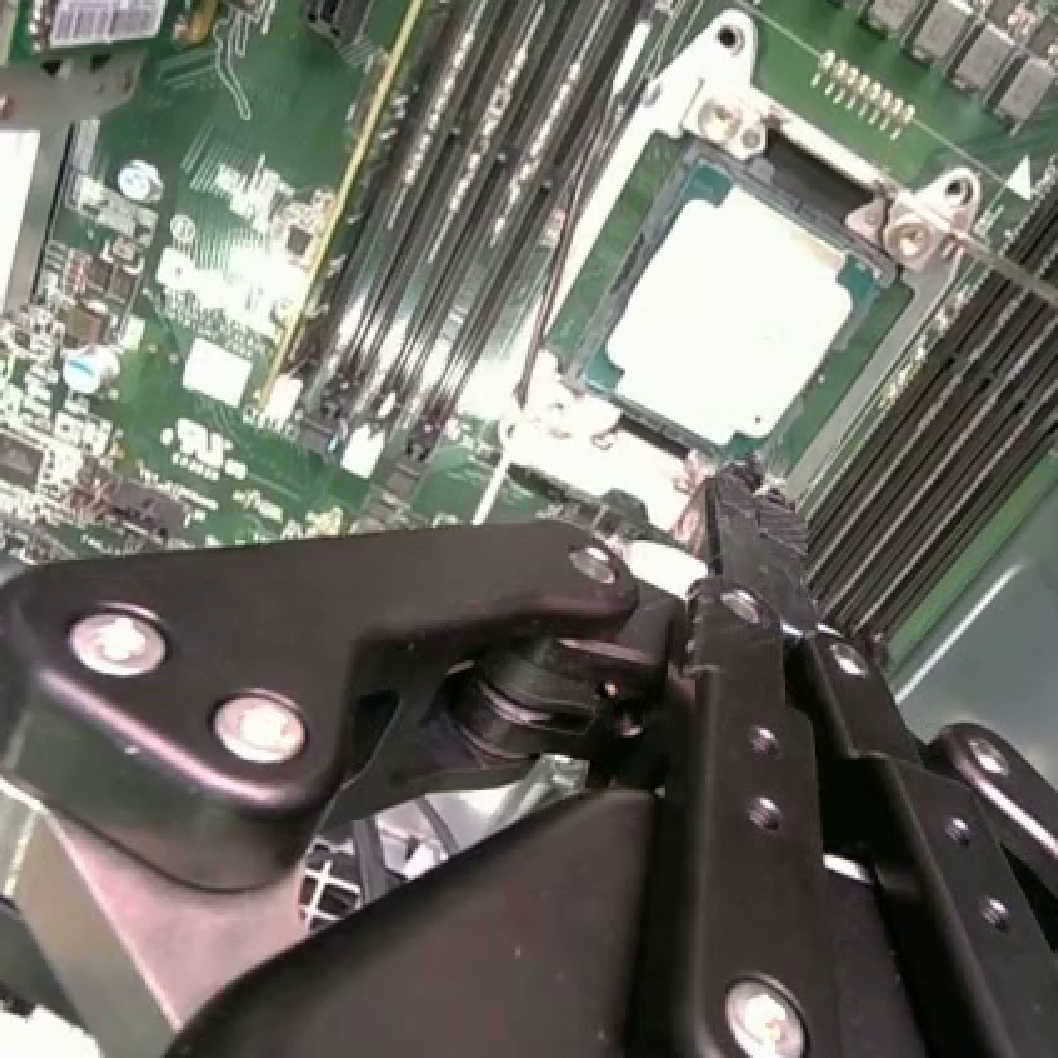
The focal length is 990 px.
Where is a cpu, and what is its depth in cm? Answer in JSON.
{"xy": [729, 311], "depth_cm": 21.0}
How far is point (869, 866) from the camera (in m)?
0.097
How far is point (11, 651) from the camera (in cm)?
6.5
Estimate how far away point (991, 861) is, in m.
0.093
